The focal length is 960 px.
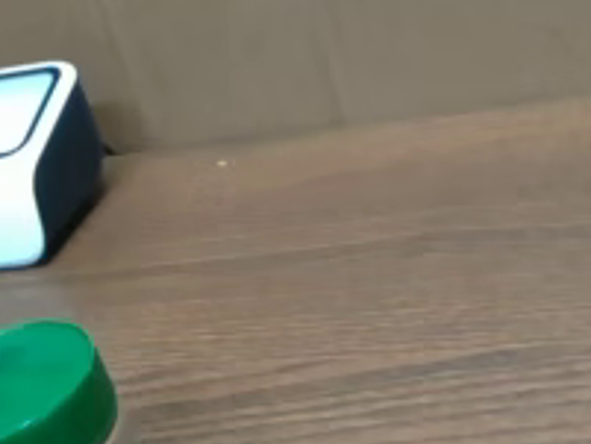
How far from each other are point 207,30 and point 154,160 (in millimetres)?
102

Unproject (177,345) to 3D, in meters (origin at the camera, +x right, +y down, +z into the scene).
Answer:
(-0.057, 0.060, 0.470)

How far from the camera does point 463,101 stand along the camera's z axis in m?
0.630

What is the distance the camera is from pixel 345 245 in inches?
20.19

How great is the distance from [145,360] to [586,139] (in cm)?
28.0

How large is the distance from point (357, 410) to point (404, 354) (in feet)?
0.127

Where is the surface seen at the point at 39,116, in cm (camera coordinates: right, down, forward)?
(-15.8, -6.6, 59.2)

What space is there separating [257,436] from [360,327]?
3.02 inches

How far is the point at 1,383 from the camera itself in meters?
0.323

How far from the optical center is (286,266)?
509mm

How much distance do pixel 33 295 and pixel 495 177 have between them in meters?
0.272

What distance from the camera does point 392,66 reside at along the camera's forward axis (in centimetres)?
63.0

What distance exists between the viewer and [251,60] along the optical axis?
65.1 centimetres

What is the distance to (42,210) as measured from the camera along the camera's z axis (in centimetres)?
57.2

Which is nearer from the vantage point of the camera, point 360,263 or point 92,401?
point 92,401

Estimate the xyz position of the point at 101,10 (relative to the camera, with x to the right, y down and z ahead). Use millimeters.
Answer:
(-134, -147, 660)

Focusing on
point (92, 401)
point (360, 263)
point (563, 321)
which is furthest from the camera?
point (360, 263)

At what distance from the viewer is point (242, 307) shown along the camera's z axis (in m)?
0.485

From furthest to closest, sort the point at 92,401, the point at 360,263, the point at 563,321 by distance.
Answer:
the point at 360,263, the point at 563,321, the point at 92,401

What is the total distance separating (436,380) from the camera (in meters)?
0.400

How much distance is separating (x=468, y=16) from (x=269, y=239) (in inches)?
7.79
